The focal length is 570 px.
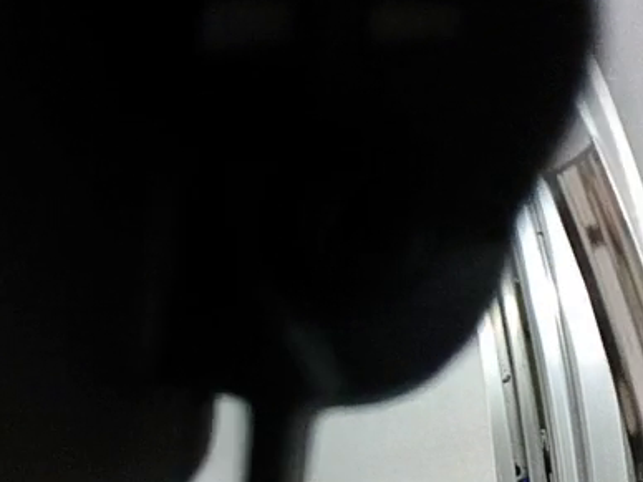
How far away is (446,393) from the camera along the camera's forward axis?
32.3cm

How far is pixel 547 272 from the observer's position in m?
0.32

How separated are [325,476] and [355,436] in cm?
3.1

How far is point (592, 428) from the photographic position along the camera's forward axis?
287 millimetres

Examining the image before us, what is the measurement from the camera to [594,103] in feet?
1.11

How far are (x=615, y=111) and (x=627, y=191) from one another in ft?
0.18

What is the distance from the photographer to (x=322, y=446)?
331mm

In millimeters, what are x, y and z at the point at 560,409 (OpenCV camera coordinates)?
(139, 98, 297)

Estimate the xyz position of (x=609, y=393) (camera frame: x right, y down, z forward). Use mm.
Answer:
(166, 89, 290)

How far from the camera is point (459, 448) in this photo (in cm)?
31.2

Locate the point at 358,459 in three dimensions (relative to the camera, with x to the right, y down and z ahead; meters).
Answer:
(0.023, 0.132, 0.324)

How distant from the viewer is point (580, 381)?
0.30 metres

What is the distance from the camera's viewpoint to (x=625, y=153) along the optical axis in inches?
12.82

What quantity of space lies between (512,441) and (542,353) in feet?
0.18

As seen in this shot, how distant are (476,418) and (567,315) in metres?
0.08

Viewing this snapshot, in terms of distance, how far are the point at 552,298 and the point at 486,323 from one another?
0.141ft

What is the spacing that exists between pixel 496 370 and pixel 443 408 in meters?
0.04

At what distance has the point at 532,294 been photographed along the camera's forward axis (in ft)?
1.04
